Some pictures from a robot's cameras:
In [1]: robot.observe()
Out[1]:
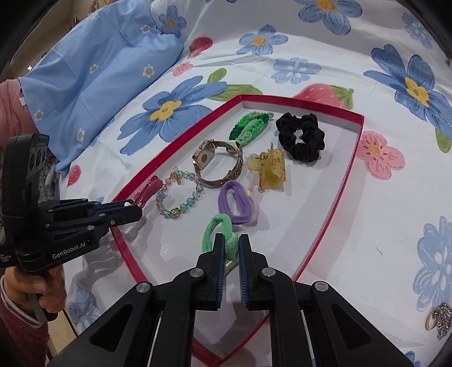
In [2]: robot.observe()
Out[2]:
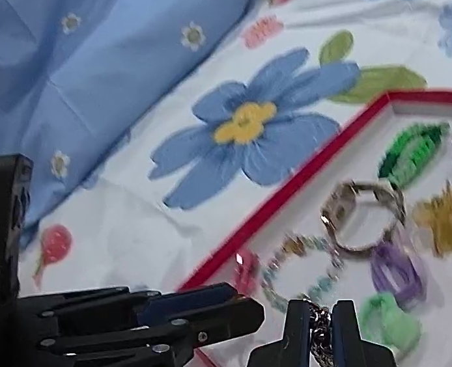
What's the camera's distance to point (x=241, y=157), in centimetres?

44.6

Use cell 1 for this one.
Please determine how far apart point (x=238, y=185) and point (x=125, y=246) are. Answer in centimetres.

13.8

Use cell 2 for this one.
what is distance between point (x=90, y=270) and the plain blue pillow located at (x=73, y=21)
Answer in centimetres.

58.4

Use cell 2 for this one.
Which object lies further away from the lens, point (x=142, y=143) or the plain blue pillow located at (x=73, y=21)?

plain blue pillow located at (x=73, y=21)

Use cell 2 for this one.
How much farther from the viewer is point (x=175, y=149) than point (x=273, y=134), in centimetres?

10.5

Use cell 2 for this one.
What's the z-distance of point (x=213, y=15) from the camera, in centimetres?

69.8

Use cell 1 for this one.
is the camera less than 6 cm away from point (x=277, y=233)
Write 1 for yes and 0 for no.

0

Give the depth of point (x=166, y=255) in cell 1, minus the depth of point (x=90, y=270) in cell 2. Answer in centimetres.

-28.4

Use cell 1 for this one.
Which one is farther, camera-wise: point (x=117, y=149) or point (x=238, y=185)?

point (x=117, y=149)

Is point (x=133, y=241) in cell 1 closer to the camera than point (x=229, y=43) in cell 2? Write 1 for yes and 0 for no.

1

